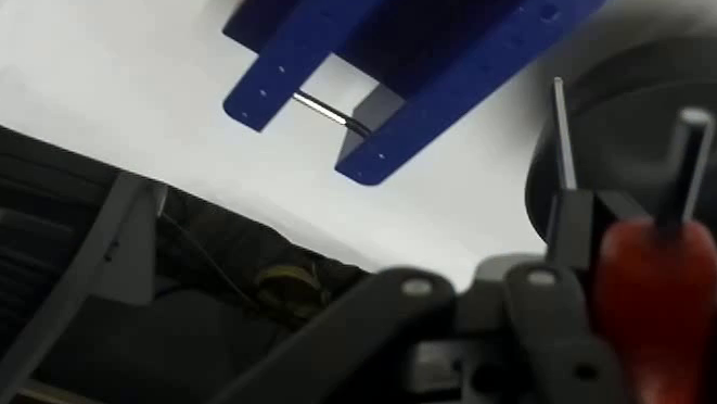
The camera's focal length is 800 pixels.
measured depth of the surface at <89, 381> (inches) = 65.1
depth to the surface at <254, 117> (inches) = 17.4
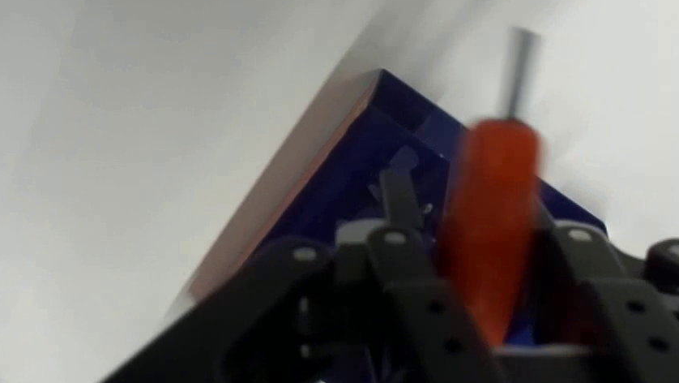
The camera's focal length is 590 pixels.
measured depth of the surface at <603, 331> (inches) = 3.7
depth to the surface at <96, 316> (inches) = 16.1
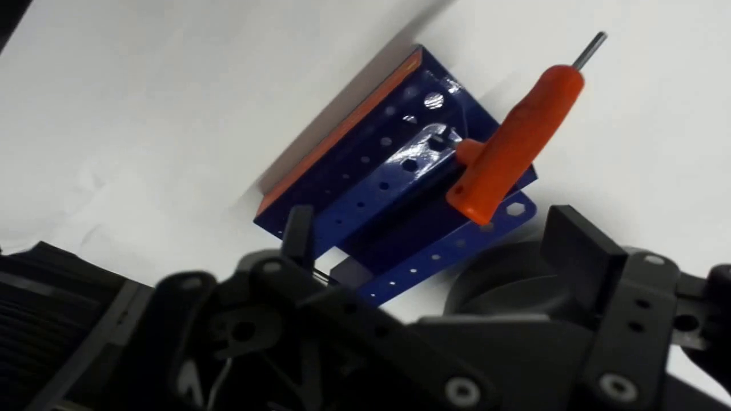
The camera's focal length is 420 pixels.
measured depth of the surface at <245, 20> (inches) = 12.3
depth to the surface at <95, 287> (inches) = 48.4
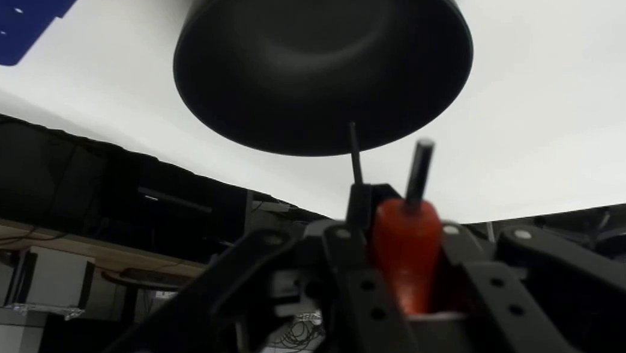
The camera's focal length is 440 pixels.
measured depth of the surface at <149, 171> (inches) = 61.3
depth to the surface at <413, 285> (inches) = 4.8
